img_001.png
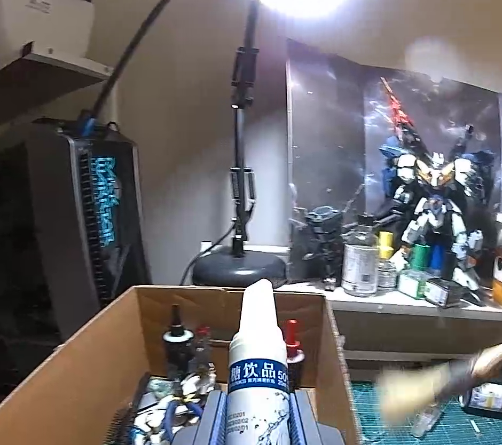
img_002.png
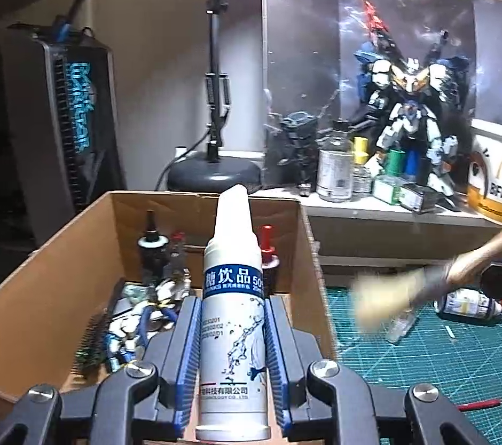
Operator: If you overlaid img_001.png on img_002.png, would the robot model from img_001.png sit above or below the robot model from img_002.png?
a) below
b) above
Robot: a)
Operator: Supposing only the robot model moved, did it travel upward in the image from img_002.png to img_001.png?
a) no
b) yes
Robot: a)
